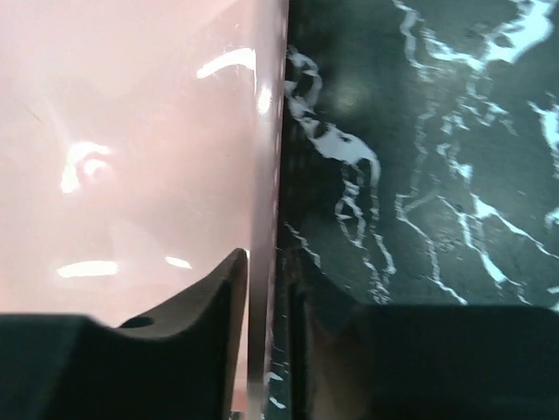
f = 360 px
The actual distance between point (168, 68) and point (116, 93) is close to 3 centimetres.
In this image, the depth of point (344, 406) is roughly 5 centimetres.
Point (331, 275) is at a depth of 19 centimetres.
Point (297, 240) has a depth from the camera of 19 centimetres.
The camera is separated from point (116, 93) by 18 centimetres.
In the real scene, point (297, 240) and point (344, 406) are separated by 14 centimetres, point to point.
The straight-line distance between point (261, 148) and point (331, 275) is 8 centimetres.
